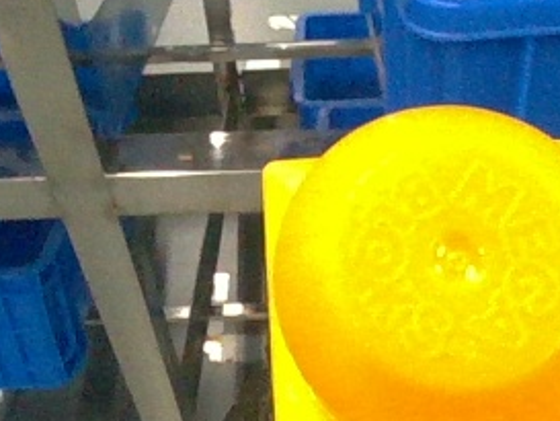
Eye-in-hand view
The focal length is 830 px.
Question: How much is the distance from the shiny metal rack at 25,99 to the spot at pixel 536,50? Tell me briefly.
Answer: roughly 294mm

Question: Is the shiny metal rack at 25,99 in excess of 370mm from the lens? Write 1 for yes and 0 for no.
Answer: 1

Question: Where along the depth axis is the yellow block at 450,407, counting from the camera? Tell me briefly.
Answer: Approximately 63mm.

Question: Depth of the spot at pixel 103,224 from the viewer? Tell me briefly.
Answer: About 554mm from the camera.

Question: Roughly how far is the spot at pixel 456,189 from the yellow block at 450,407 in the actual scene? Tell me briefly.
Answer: Straight line: 17mm.

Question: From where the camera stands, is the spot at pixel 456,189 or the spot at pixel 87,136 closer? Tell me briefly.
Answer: That would be the spot at pixel 456,189.

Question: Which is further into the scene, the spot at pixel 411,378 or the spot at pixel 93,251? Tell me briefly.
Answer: The spot at pixel 93,251 is more distant.

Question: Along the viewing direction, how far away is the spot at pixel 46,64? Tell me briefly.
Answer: Approximately 469mm.

